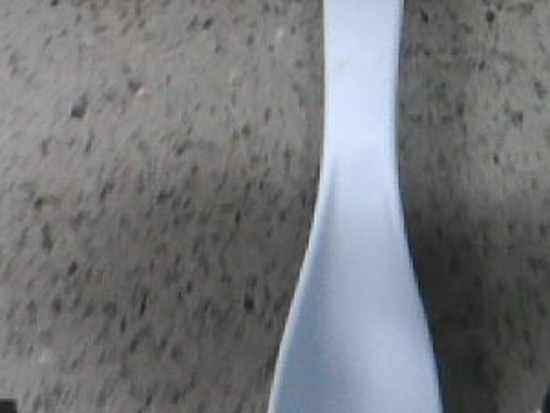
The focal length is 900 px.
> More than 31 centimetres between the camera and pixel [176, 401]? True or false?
False.
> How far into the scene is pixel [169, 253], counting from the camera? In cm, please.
About 20.5 centimetres.
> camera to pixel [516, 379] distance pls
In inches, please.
About 7.5 inches.
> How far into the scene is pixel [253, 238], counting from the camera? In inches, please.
About 7.9 inches.
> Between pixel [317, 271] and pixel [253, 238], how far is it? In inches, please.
About 0.9 inches.
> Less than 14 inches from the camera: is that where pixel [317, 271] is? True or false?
True.
